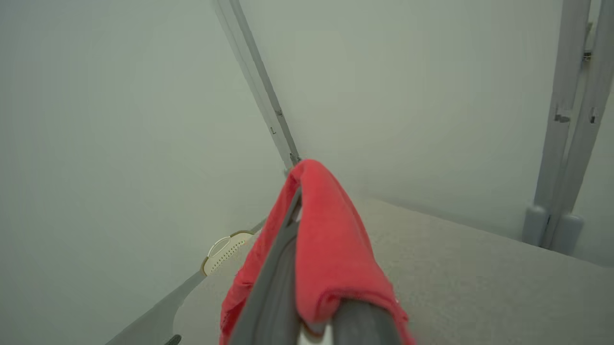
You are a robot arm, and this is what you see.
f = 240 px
camera-to-surface at 55,15 distance - 53.0 cm
camera-to-surface at 328,86 distance - 80.7 cm
camera-to-surface at 89,111 distance - 61.4 cm
camera-to-surface at 482,200 distance - 62.5 cm
